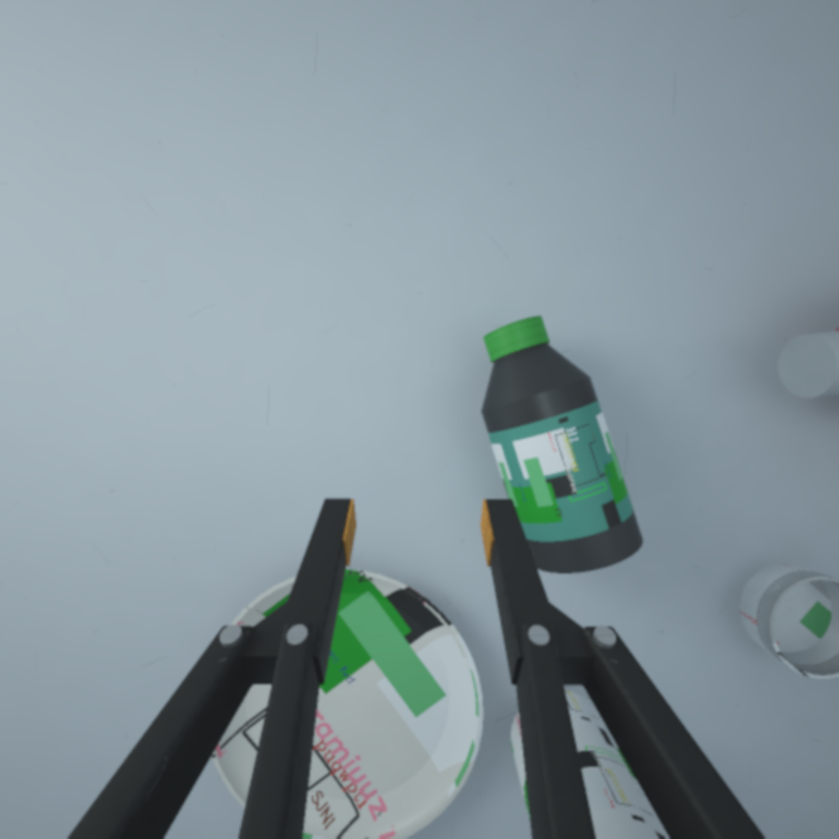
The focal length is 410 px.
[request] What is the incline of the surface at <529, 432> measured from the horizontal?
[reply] 29°.
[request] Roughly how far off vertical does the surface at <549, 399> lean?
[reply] 87°.
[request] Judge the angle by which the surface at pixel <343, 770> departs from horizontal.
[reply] 0°.
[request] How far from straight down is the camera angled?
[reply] 2°.
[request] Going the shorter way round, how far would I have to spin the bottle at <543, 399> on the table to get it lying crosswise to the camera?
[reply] 72°.
